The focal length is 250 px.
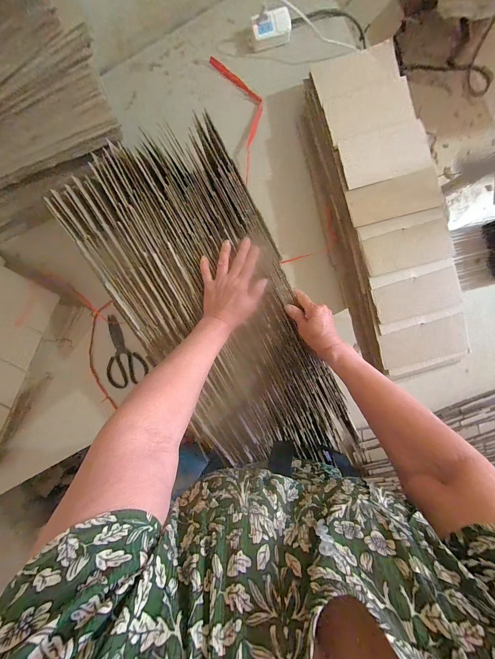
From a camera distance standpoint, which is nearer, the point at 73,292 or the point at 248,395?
the point at 248,395

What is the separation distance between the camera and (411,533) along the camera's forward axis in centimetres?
20.4

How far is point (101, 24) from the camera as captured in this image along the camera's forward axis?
498 mm

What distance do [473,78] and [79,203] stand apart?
144.6 cm

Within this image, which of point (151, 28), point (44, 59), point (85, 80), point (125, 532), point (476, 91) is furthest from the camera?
point (476, 91)

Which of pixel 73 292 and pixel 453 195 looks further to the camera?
pixel 453 195

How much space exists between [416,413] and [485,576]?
15.7 cm

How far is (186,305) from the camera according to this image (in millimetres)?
457

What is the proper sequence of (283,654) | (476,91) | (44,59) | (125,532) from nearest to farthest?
(283,654)
(125,532)
(44,59)
(476,91)

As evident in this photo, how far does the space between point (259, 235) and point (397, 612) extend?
46.2 centimetres

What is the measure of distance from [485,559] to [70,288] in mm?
809

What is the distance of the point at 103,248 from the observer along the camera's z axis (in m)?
0.449

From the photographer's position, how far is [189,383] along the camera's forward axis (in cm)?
32.9

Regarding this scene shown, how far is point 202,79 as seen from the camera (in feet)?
1.912

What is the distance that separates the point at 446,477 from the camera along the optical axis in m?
0.263

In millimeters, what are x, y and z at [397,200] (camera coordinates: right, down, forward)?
(325, -279, 531)

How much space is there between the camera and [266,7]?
1.773ft

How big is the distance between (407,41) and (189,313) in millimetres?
1368

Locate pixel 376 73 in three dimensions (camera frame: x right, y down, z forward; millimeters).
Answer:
(267, -529, 505)

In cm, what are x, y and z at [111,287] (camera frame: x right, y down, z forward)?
(-25.1, -7.7, 45.3)

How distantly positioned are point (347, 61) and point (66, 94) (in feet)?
1.681

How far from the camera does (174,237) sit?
44.4 cm

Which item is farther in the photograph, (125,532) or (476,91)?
(476,91)
